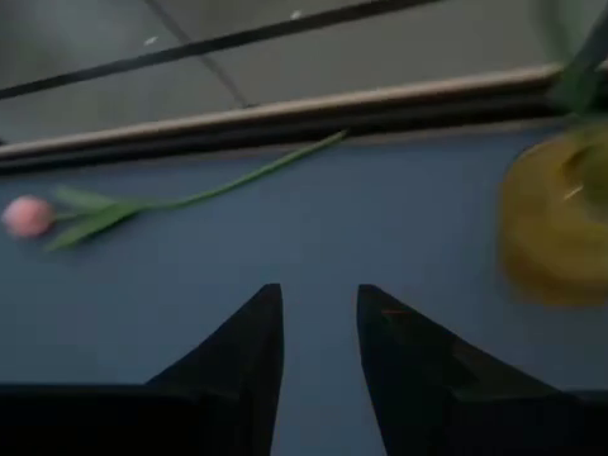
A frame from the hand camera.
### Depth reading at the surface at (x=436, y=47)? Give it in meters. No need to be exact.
~1.33 metres

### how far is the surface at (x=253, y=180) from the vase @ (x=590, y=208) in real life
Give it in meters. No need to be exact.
~0.23 metres

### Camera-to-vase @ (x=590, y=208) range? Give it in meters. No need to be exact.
~0.15 metres

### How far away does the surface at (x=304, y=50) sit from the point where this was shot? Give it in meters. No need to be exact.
~1.52 metres

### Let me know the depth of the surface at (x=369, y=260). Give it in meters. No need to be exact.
~0.27 metres

